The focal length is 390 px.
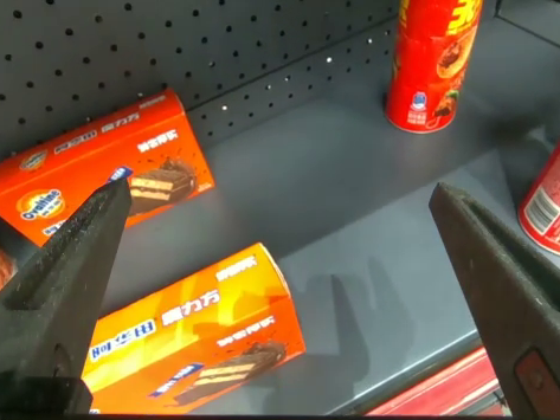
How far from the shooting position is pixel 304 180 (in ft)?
1.27

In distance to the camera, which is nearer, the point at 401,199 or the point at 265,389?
the point at 265,389

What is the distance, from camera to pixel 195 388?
24.9 centimetres

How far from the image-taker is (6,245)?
386mm

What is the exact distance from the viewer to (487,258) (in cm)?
9.9

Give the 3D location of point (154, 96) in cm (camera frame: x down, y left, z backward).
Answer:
(-10.2, 11.3, -34.0)

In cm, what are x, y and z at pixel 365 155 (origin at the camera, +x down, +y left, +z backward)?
(-5.4, -8.4, -39.5)

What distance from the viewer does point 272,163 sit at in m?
0.41

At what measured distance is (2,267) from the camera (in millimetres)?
344

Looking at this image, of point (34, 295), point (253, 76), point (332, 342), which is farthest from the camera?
point (253, 76)

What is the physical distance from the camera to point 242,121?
43.7 cm

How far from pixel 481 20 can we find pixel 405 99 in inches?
7.95

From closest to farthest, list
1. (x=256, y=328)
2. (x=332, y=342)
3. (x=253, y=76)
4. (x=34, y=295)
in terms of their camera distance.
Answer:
(x=34, y=295), (x=256, y=328), (x=332, y=342), (x=253, y=76)

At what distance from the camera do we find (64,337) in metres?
0.08

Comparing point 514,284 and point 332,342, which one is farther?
point 332,342

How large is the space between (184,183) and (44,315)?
318 millimetres

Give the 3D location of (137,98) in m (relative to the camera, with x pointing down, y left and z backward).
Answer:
(-0.107, 0.137, -0.364)

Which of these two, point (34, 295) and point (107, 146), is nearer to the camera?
point (34, 295)

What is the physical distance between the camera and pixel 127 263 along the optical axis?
360mm

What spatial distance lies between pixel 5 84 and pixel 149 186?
0.14m

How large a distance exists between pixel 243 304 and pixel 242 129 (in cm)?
27.5

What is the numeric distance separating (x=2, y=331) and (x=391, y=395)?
259 millimetres
